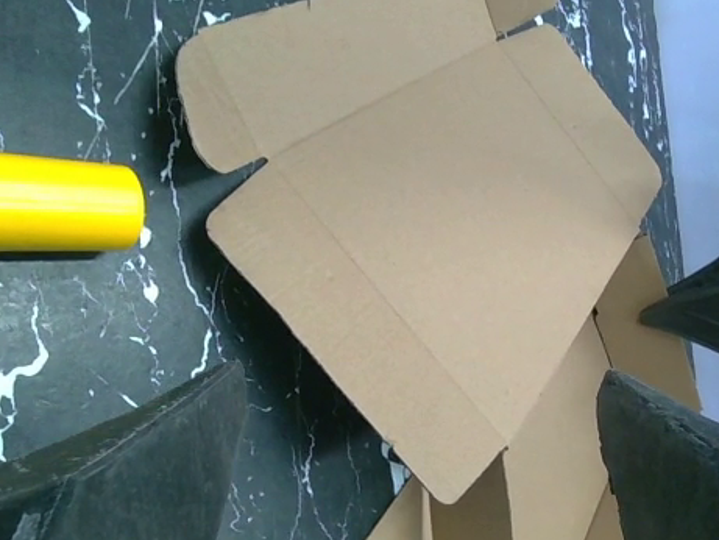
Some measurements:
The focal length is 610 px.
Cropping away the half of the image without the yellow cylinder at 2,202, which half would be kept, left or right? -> left
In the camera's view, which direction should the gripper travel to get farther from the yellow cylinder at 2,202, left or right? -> right
